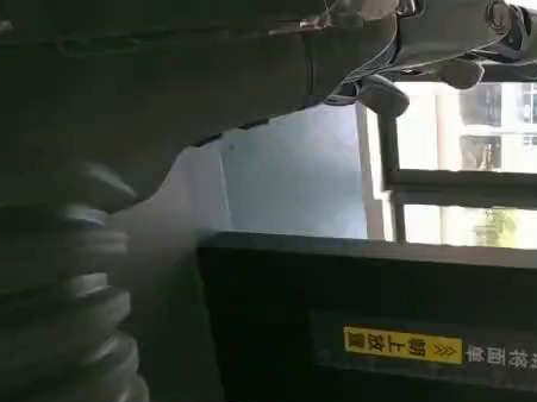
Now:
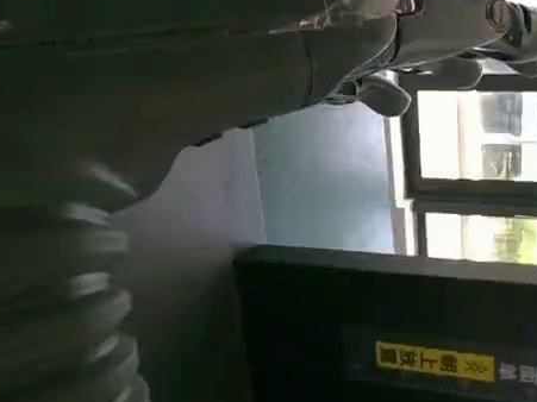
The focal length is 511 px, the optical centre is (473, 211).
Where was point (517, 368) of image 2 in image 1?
[484, 350]
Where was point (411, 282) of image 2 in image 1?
[378, 267]
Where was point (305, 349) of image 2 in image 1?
[273, 336]
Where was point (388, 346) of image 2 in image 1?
[356, 331]
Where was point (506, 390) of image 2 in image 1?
[474, 372]
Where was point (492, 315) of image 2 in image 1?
[459, 298]
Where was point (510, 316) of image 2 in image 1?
[476, 299]
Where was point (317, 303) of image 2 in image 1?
[284, 290]
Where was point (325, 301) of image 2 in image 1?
[293, 287]
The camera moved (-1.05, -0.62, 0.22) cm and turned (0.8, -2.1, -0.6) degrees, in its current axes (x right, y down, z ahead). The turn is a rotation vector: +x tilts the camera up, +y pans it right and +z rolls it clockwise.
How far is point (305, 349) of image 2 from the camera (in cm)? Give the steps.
Match in image 1: (273, 336)
Lens distortion: small
Without the rotation = (273, 336) rotated by (-0.8, 2.1, 0.6) degrees = (292, 340)
Parallax in x = 292 - 305 = -13 px
Pixels from centre = 292 - 473 = -181 px
Depth = (focal length * move right - pixels from centre * move ahead) / parallax = (511 * (-1.05) - (-181) * 0.22) / (-13) = (-536.55 - (-39.82)) / (-13) = -496.73 / (-13) = 38.2 cm
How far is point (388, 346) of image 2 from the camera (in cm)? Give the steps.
Match in image 1: (356, 331)
Lens distortion: small
Without the rotation = (356, 331) rotated by (-0.8, 2.1, 0.6) degrees = (374, 336)
Parallax in x = 374 - 388 = -14 px
Pixels from centre = 374 - 473 = -99 px
Depth = (focal length * move right - pixels from centre * move ahead) / parallax = (511 * (-1.05) - (-99) * 0.22) / (-14) = (-536.55 - (-21.78)) / (-14) = -514.77 / (-14) = 36.8 cm
